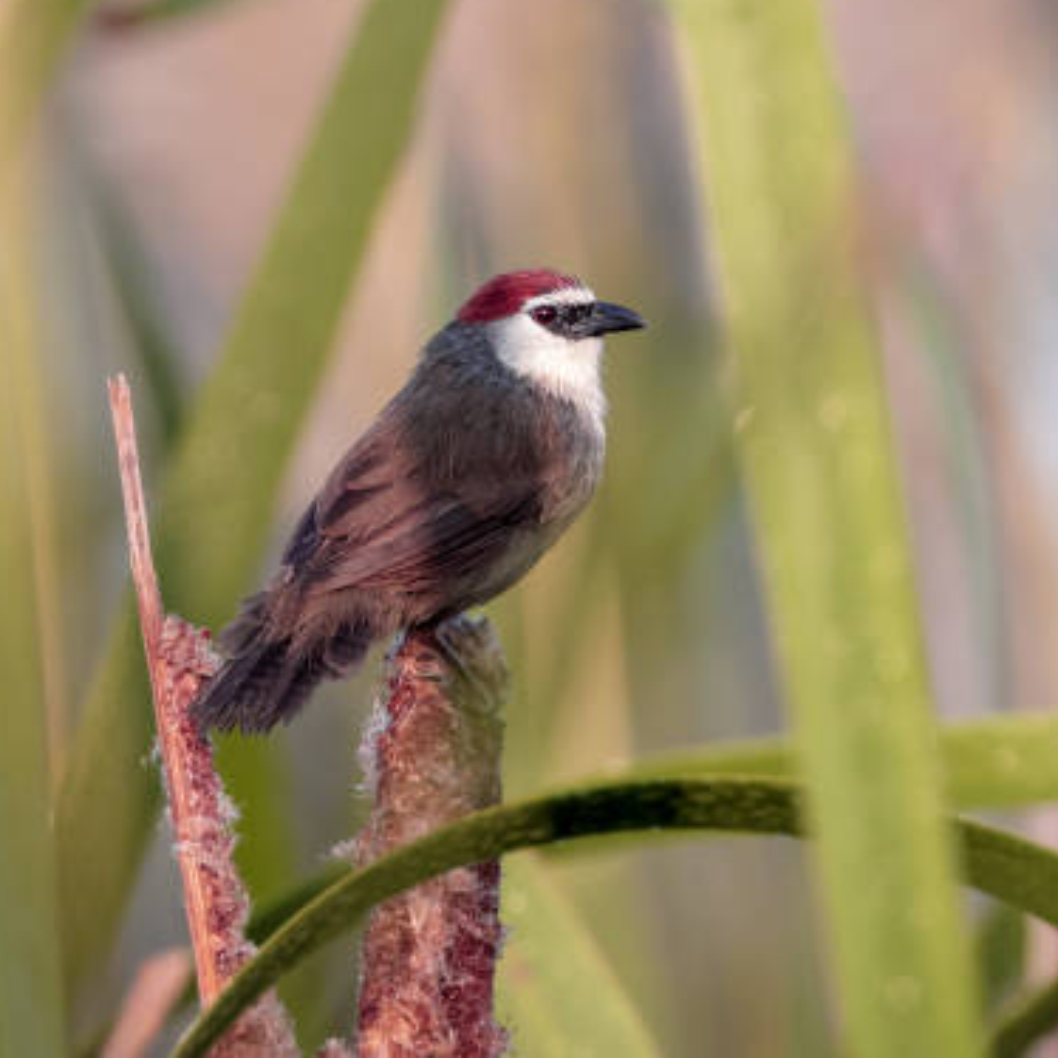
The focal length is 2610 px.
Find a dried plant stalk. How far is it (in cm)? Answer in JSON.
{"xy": [193, 779], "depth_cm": 38.7}
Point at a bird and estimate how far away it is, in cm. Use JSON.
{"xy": [431, 496], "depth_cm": 45.4}
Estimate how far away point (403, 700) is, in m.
0.410
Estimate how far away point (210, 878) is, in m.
0.385
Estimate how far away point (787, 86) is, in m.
0.342
